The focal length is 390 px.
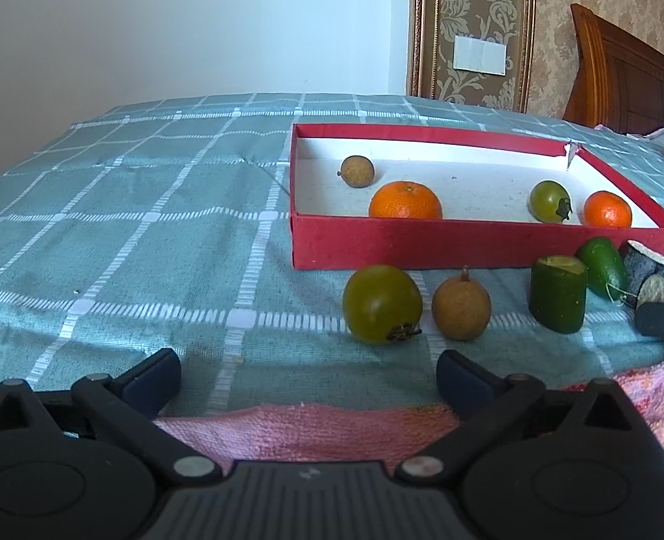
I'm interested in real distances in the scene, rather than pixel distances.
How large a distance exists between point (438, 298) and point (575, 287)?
7.4 centimetres

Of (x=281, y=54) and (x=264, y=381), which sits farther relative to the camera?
(x=281, y=54)

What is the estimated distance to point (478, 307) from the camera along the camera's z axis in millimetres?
164

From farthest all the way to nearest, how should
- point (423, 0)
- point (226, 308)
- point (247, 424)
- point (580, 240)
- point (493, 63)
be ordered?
point (493, 63)
point (423, 0)
point (580, 240)
point (226, 308)
point (247, 424)

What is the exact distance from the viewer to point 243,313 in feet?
0.599

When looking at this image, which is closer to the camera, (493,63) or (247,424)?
(247,424)

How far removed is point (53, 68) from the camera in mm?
653

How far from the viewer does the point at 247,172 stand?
1.084 feet

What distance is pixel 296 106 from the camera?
0.566 m

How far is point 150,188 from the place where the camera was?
0.990ft

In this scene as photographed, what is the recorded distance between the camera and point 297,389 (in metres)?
0.149

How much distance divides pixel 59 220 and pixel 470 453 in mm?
318

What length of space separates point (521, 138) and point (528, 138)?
0.41 inches

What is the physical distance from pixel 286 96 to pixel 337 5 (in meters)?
0.362

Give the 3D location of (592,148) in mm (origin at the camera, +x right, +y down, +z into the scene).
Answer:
(434, -194, 515)

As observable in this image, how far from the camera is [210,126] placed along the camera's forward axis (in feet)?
1.532

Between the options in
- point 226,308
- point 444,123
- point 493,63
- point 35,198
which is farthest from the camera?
point 493,63

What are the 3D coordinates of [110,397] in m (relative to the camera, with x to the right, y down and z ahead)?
(-0.053, 0.031, 0.079)

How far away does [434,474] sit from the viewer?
60 millimetres

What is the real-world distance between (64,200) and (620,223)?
1.532 feet

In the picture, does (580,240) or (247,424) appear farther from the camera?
(580,240)

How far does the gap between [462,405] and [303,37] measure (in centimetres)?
91.5

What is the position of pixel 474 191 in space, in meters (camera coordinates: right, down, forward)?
(0.122, -0.066, 0.313)
